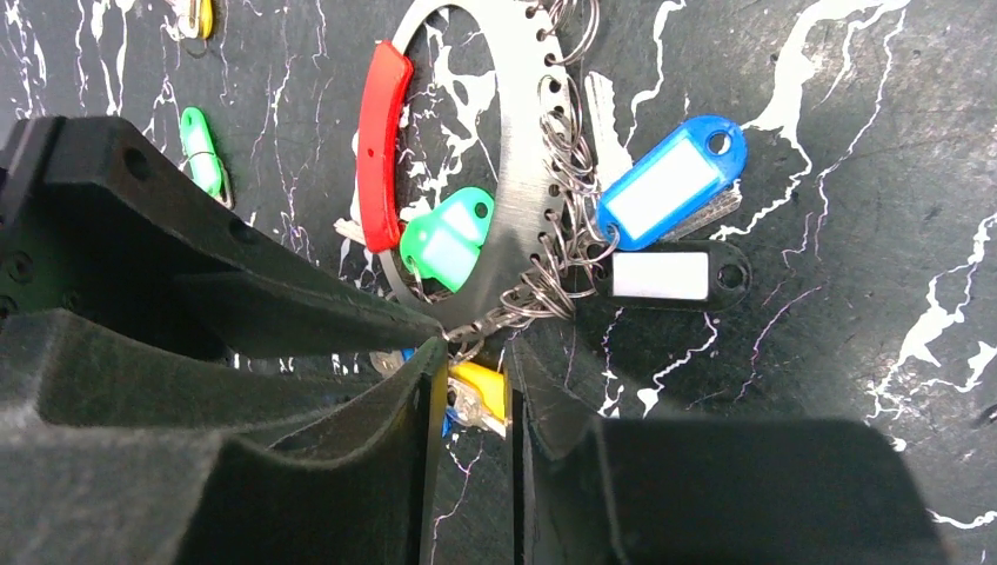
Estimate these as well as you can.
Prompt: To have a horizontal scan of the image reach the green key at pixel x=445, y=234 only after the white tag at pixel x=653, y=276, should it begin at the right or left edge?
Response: right

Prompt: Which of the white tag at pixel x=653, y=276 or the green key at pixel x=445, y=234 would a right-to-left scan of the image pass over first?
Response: the white tag

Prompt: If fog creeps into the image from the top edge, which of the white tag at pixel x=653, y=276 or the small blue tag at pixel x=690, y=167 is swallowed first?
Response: the small blue tag

